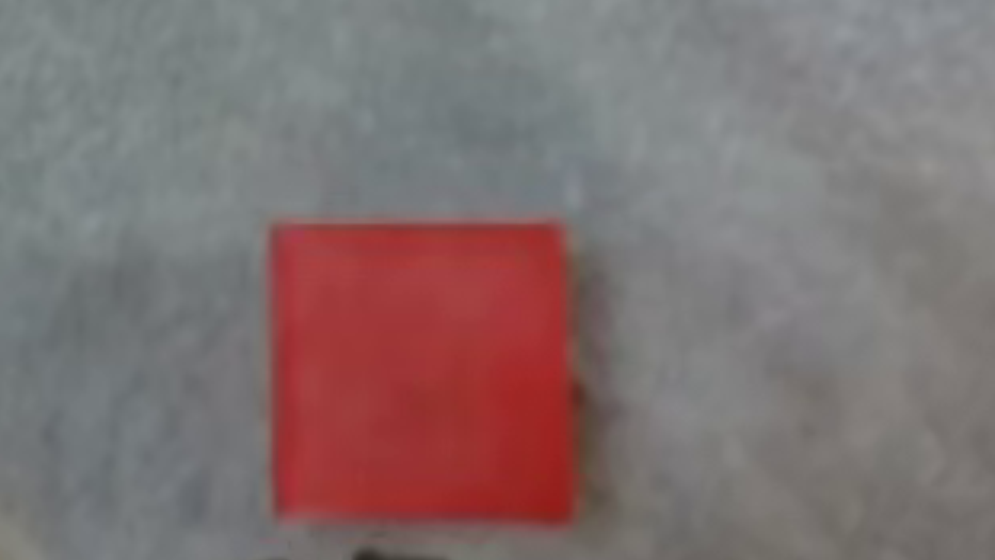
<question>To pick up the red cube, how wide is it across? Answer in mm.</question>
<answer>39 millimeters</answer>
<question>Find the depth of the red cube. Answer in mm.</question>
<answer>249 millimeters</answer>
